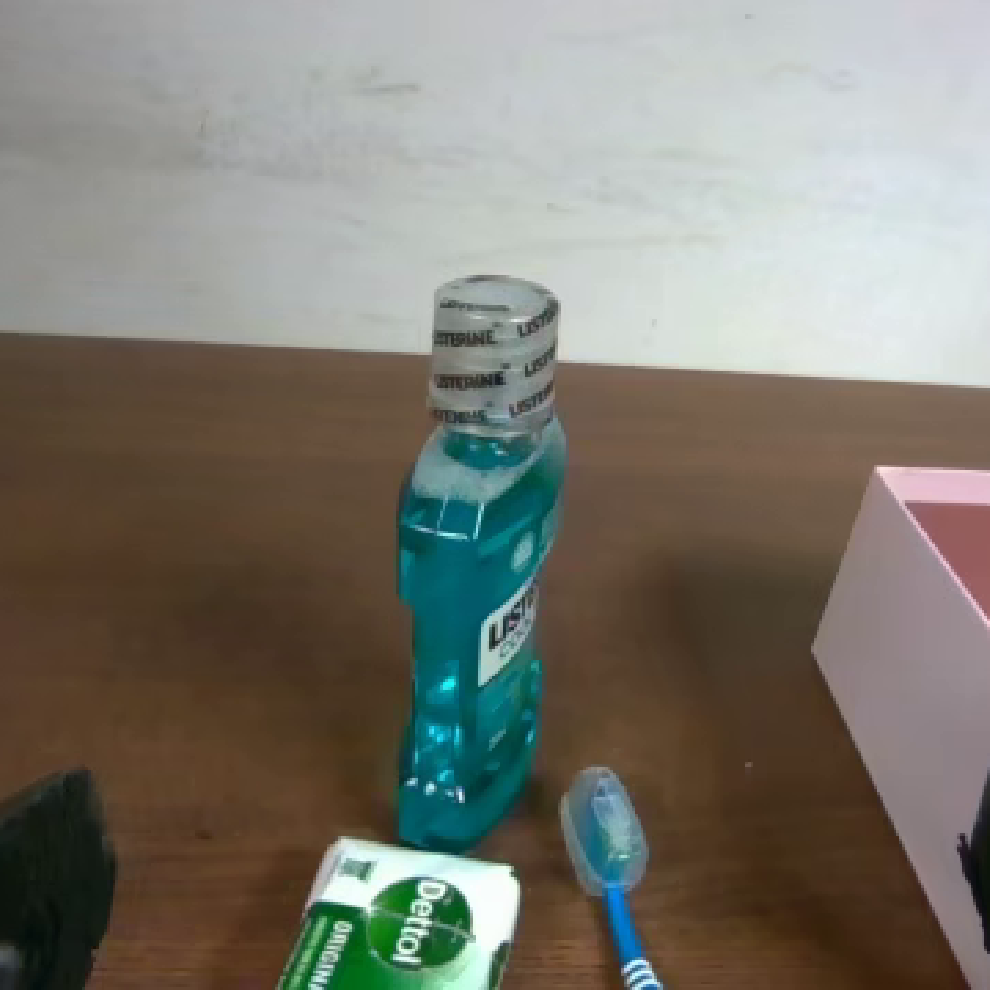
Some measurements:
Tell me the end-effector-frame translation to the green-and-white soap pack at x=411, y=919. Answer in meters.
You'd move 0.04 meters left, 0.13 meters down and 0.09 meters forward.
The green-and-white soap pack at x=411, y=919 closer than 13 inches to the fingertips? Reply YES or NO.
YES
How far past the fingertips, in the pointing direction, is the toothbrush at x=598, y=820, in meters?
Around 0.13 meters forward.
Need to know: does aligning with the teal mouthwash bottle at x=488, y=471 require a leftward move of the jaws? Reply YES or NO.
YES
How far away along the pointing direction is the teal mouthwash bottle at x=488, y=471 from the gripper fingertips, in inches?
That'd be 5 inches.
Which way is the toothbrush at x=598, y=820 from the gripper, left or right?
That's right.
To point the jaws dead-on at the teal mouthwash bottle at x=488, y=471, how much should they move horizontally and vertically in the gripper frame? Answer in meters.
The alignment correction needed for the teal mouthwash bottle at x=488, y=471 in gripper coordinates is 0.02 meters left and 0.02 meters down.
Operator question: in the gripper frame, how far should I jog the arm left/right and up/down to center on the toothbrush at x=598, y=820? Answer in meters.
The alignment correction needed for the toothbrush at x=598, y=820 in the gripper's own frame is 0.02 meters right and 0.14 meters down.
